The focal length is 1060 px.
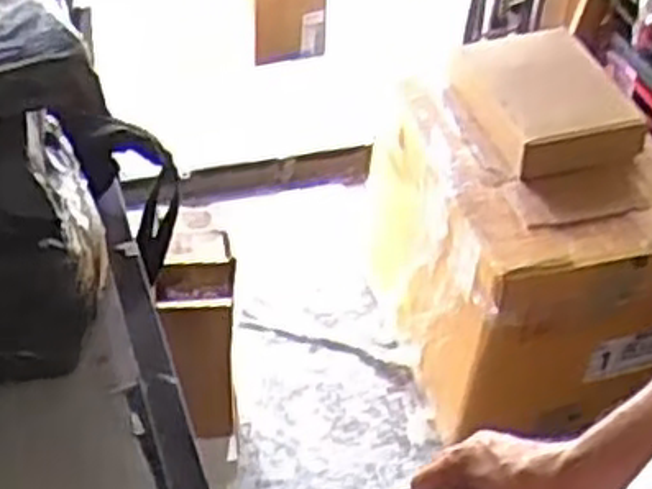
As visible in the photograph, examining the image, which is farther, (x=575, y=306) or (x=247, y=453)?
(x=247, y=453)

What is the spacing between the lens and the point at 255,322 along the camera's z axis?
200.3cm

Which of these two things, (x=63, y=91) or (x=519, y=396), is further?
(x=519, y=396)

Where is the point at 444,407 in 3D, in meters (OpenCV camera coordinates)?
(0.197, 0.275, 1.802)

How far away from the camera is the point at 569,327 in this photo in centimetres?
161.9

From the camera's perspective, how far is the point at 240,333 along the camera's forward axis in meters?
1.929

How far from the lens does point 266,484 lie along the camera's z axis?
68.60 inches

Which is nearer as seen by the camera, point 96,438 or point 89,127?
point 96,438

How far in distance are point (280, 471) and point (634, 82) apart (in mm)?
859

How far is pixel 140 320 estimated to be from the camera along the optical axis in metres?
0.919

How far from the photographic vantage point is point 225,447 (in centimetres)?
161.8

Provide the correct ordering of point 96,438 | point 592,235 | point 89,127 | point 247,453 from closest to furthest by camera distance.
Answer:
point 96,438, point 89,127, point 592,235, point 247,453

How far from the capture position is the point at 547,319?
157.8cm

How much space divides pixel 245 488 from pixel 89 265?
99.1 centimetres

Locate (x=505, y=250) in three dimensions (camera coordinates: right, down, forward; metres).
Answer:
(0.250, 0.009, 1.530)

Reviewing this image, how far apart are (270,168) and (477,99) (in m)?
0.584

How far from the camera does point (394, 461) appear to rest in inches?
70.59

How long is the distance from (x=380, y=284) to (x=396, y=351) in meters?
0.225

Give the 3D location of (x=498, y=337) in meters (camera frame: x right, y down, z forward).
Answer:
(0.247, 0.135, 1.562)

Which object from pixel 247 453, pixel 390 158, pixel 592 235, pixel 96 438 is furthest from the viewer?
pixel 390 158

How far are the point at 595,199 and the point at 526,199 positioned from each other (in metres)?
0.107

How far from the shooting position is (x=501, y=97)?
1761mm

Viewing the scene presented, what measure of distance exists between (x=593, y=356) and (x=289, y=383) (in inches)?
20.66
